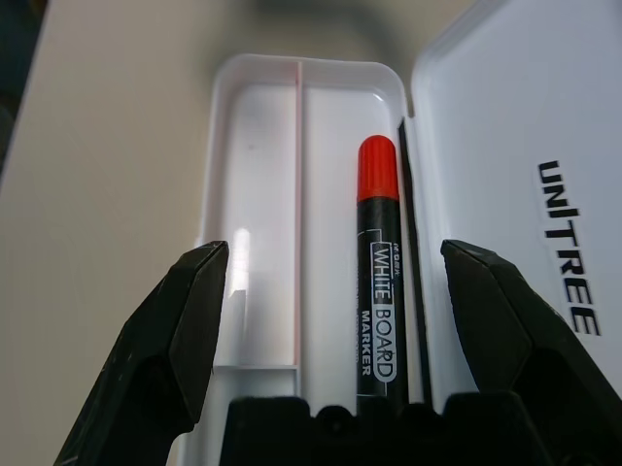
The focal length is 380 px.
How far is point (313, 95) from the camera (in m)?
0.183
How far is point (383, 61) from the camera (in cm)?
19.7
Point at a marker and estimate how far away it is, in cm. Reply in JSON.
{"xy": [381, 320], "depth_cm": 13.9}
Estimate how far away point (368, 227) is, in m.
0.153
